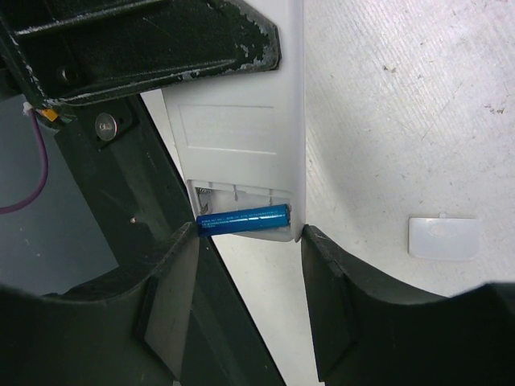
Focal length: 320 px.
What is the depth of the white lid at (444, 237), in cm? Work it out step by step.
Physical span ≈ 3.7 cm
Edges: (444, 215), (444, 260)
Apparent span = 260 − 215 = 45 px
Distance from the camera = focal length × physical span ÷ apparent span = 320 × 3.7 ÷ 45 = 26.3 cm
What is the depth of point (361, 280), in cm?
8.2
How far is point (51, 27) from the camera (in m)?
0.098
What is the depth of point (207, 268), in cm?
33.8
